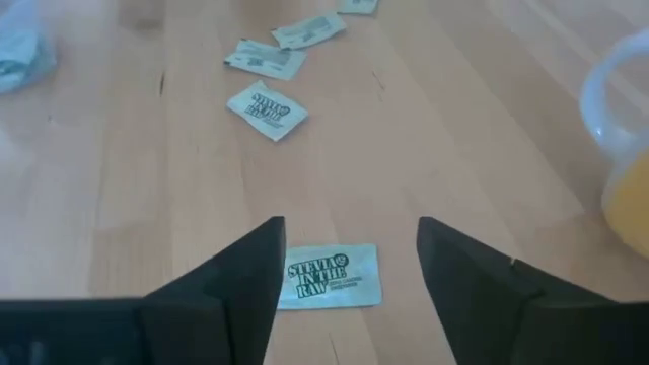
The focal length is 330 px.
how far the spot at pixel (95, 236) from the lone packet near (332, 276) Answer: 14.5 centimetres.
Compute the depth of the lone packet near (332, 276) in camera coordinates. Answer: 17.5 centimetres.
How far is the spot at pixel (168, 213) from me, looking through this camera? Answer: 20.3 centimetres.
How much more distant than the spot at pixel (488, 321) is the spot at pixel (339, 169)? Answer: 14.1 centimetres.
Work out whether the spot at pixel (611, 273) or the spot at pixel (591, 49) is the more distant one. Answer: The spot at pixel (591, 49).
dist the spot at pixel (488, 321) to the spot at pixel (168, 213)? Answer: 18.7 centimetres.
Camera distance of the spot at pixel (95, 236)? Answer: 19.8 centimetres.
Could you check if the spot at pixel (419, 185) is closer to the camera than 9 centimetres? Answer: Nope.
